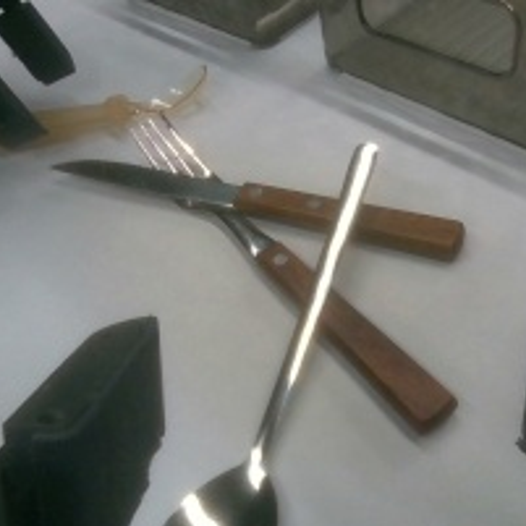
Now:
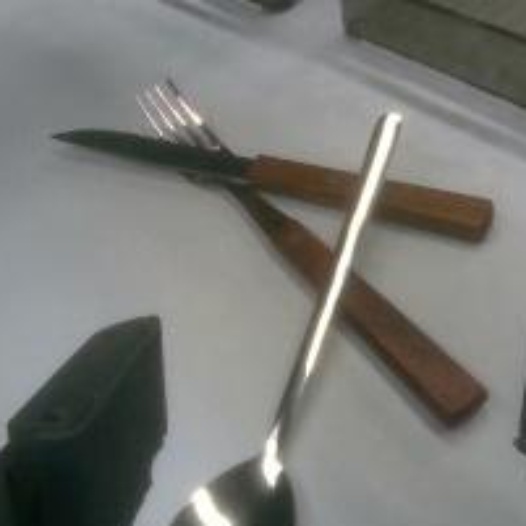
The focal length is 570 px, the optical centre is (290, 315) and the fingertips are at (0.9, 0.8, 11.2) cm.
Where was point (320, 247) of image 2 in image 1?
[302, 267]
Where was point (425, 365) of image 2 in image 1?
[399, 376]
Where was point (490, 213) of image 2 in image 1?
[461, 234]
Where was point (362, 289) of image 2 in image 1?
[341, 306]
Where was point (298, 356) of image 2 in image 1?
[282, 368]
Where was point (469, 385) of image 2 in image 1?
[440, 395]
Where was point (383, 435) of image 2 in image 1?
[361, 442]
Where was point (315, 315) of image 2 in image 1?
[297, 330]
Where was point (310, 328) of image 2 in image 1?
[292, 342]
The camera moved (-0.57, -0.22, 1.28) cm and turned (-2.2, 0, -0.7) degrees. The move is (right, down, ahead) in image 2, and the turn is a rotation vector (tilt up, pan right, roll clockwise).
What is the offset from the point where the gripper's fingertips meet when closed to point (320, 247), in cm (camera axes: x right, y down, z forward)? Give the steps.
Match in image 1: (302, 267)
Lens distortion: small
Without the rotation = (302, 267) rotated by (2.2, 0, 0.7) degrees = (303, 245)
Shift in x = 303 - 320 = -17 px
Pixels from centre = 303 - 290 = 13 px
Depth = (focal length × move right - pixels from centre × move ahead) / shift = (570 × (-0.57) - 13 × 1.28) / (-17) = (-324.9 - 16.64) / (-17) = -341.54 / (-17) = 20.1 cm
Right of the camera = (x - centre x) × depth / focal length = (320 - 290) × 20.1 / 570 = 1.1 cm
Down from the camera = (y - centre y) × depth / focal length = (247 - 315) × 20.1 / 570 = -2.4 cm
From the fingertips = (right, down, depth) - fingertips = (1.1, -2.4, 20.1) - (0.9, 0.8, 11.2) = (0.2, -3.2, 8.9) cm
Between the fingers? no
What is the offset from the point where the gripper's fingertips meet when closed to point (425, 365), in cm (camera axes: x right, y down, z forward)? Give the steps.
Match in image 1: (399, 376)
Lens distortion: small
Without the rotation = (399, 376) rotated by (2.2, 0, 0.7) degrees = (398, 355)
Shift in x = 398 - 425 = -27 px
Pixels from centre = 398 - 290 = 108 px
Depth = (focal length × move right - pixels from centre × move ahead) / shift = (570 × (-0.57) - 108 × 1.28) / (-27) = (-324.9 - 138.24) / (-27) = -463.14 / (-27) = 17.2 cm
Right of the camera = (x - centre x) × depth / focal length = (425 - 290) × 17.2 / 570 = 4.1 cm
Down from the camera = (y - centre y) × depth / focal length = (365 - 315) × 17.2 / 570 = 1.5 cm
From the fingertips = (right, down, depth) - fingertips = (4.1, 1.5, 17.2) - (0.9, 0.8, 11.2) = (3.2, 0.7, 6.0) cm
Between the fingers? no
